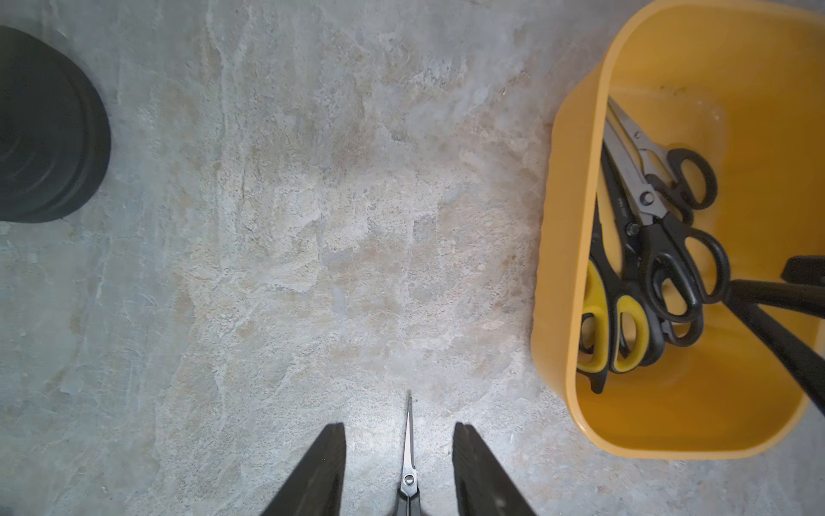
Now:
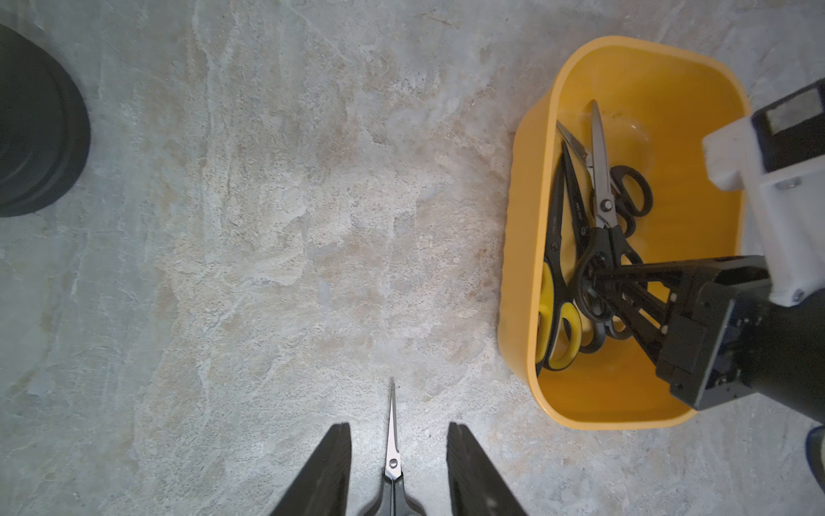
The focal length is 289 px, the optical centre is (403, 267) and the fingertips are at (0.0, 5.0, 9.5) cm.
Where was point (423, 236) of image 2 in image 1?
[445, 241]
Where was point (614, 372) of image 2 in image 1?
[667, 389]
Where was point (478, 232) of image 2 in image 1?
[507, 237]
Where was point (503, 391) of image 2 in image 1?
[531, 410]
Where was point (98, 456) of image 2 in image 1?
[123, 453]
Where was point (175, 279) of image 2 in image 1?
[192, 284]
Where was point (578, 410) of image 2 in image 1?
[619, 433]
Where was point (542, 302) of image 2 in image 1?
[589, 305]
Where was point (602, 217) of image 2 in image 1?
[648, 212]
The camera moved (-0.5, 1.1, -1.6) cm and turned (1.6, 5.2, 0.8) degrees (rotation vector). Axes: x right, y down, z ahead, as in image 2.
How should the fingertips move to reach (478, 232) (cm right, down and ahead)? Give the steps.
In image 1: (507, 237)
Lens distortion: small, but non-square pixels can throw off triangulation
Depth by eye ≈ 24.2 cm
Right of the camera ≈ 6.3 cm
Down from the camera ≈ -2.7 cm
From the fingertips = (right, down, depth) - fingertips = (6.3, -2.7, 24.2) - (0.0, 5.0, 9.5) = (6.3, -7.7, 14.7) cm
Would the fingertips close on that exact spot? no
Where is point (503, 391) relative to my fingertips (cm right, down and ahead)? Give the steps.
In image 1: (531, 410)
Lens distortion: small
With the camera's turn undone = (531, 410) rotated by (-1.6, -5.2, -0.8) degrees = (504, 413)
Shift in y = 413 - 391 = 22 px
Pixels from centre = 413 - 267 = 146 px
Depth = (focal length * move down - pixels from centre * move ahead) / shift = (289 * 1.1 - 146 * (-1.6)) / 22 = (317.9 - (-233.6)) / 22 = 551.5 / 22 = 25.1 cm
Right of the camera ≈ 8.7 cm
Down from the camera ≈ 10.1 cm
From the fingertips = (right, down, depth) - fingertips = (8.7, 10.1, 25.1) - (0.0, 5.0, 9.5) = (8.7, 5.1, 15.6) cm
Would the fingertips close on that exact spot? no
